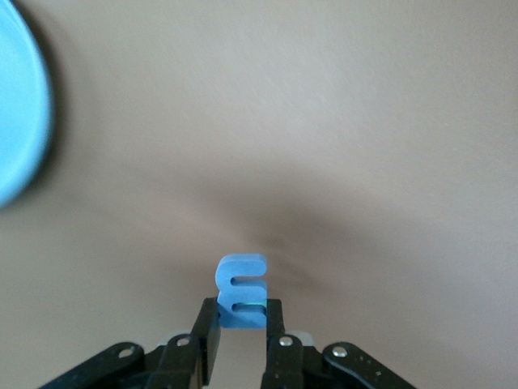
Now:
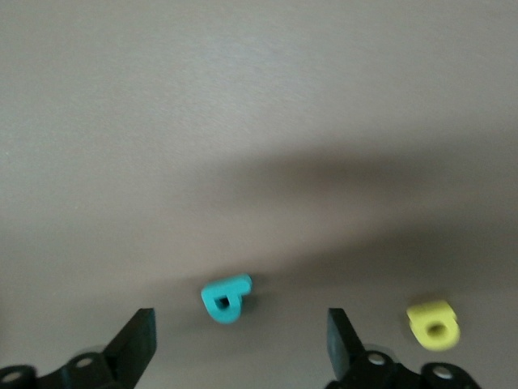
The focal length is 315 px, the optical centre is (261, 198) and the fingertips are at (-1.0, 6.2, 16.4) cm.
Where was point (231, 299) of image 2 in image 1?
[247, 280]
